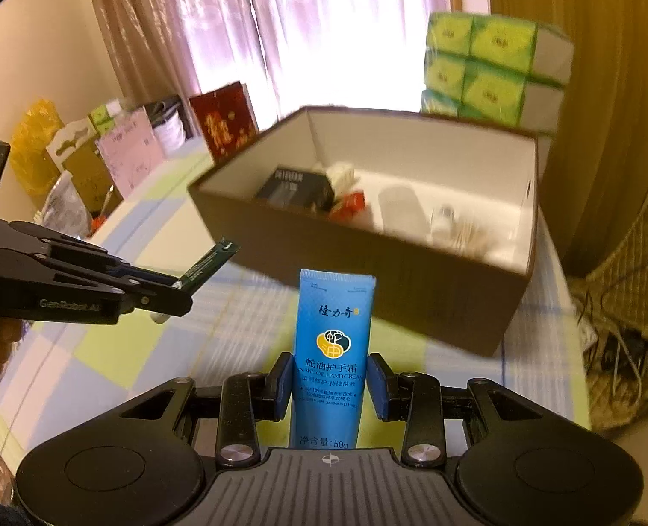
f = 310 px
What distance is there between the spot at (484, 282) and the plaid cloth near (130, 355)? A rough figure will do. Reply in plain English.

The distance is about 362 millimeters.

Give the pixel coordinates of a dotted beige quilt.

I can't find the dotted beige quilt in this picture.

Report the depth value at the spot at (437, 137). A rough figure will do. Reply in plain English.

Close to 364 millimeters.

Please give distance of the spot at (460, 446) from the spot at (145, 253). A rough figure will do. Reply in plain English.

Somewhere around 473 millimeters.

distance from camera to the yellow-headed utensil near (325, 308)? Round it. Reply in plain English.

I don't see the yellow-headed utensil anywhere in the frame.

